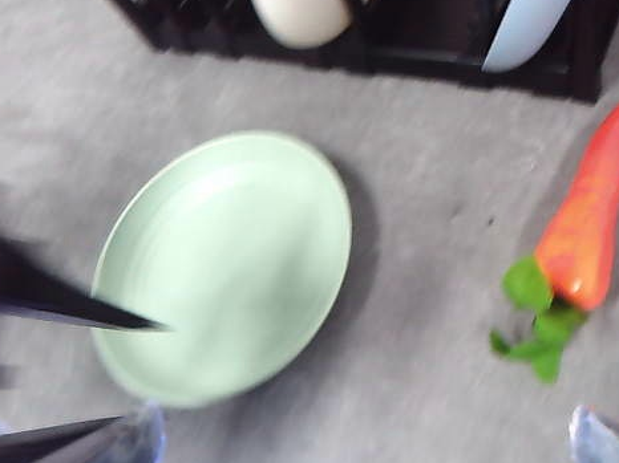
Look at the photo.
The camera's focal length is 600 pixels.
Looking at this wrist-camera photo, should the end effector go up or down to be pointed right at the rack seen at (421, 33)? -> Up
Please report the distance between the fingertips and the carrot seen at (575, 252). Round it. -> 22 cm
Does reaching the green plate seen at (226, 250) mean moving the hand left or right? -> Left
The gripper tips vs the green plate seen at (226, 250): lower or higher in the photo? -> Lower
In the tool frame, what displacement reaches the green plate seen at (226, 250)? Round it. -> Left: 11 cm, then down: 5 cm, then forward: 31 cm
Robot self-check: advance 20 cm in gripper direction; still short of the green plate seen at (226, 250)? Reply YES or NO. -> YES
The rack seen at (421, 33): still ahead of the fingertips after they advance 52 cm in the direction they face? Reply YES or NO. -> NO
